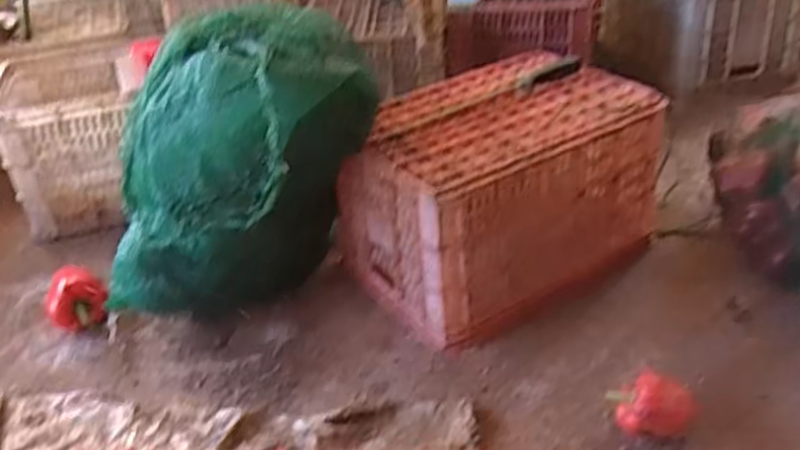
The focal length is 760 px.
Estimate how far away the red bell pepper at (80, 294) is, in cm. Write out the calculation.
Endpoints: (74, 265), (74, 332)
Real span ≈ 11.8 cm
Span in the image = 332 - 265 = 67 px
Depth = focal length × real span / span in the image = 760 × 11.8 / 67 = 133.9 cm
